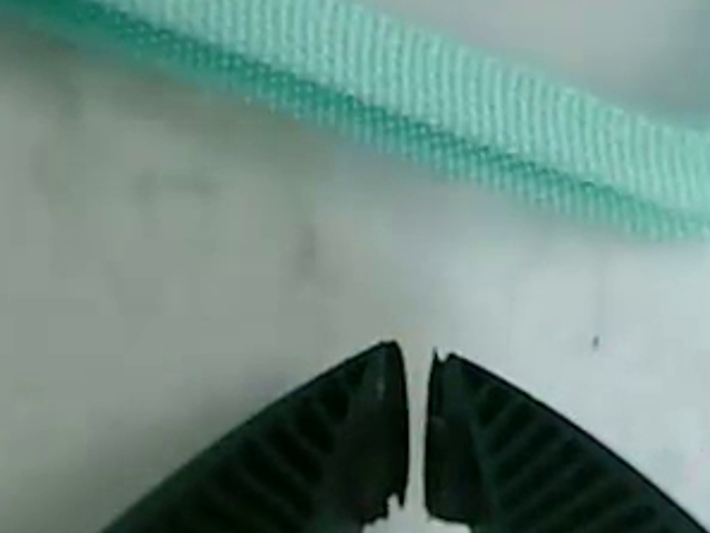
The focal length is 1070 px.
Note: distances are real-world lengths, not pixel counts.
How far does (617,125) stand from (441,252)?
3.3 cm

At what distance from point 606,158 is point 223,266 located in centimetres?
5.8

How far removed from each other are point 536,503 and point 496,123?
62 millimetres

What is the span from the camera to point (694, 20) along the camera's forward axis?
164 mm

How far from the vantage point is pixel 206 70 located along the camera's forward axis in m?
0.160

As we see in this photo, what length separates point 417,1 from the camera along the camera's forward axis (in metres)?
0.164

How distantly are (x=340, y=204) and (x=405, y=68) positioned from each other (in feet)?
0.080

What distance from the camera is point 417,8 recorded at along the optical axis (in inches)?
6.45

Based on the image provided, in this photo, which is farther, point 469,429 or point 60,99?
point 60,99

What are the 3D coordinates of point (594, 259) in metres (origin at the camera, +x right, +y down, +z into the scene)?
(0.037, -0.001, 0.163)

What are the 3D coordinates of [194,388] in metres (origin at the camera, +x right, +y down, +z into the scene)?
(-0.023, 0.018, 0.161)

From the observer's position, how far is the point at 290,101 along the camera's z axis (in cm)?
16.0

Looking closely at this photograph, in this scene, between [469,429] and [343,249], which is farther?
[343,249]

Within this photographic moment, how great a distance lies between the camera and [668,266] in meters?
0.164

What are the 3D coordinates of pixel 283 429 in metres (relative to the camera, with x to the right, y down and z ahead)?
(-0.008, 0.018, 0.121)

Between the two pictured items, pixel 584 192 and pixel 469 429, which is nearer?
pixel 469 429

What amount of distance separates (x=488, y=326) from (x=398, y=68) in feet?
0.136

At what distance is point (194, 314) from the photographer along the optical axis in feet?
0.529

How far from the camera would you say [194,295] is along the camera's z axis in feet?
0.530

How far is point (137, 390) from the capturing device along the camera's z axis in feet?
0.527
